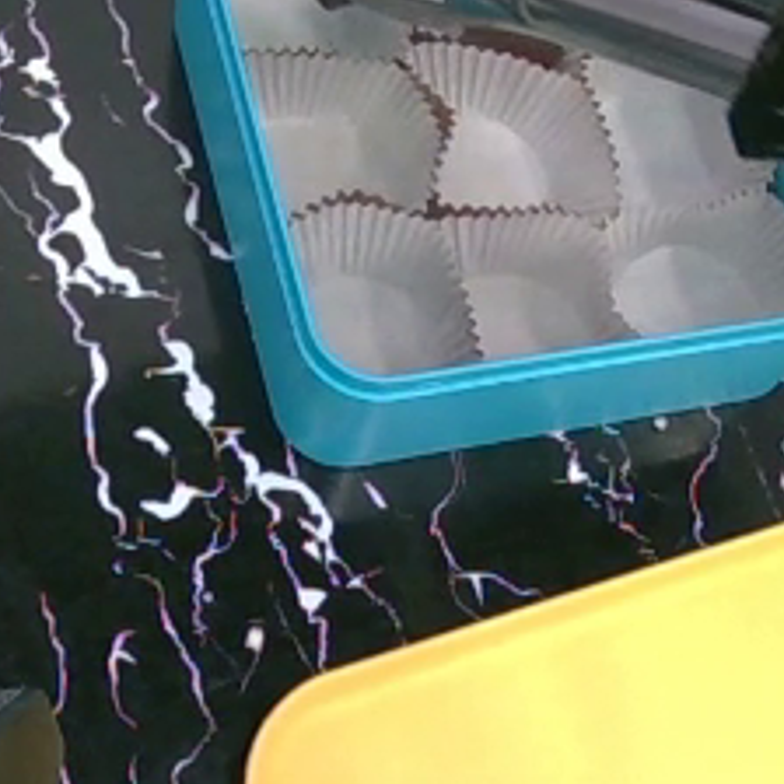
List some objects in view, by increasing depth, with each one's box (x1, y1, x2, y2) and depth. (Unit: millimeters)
1. white paper candy cup: [294, 200, 480, 374], 433 mm
2. white paper candy cup: [448, 214, 634, 360], 443 mm
3. white paper candy cup: [245, 52, 441, 214], 445 mm
4. white paper candy cup: [410, 42, 620, 217], 460 mm

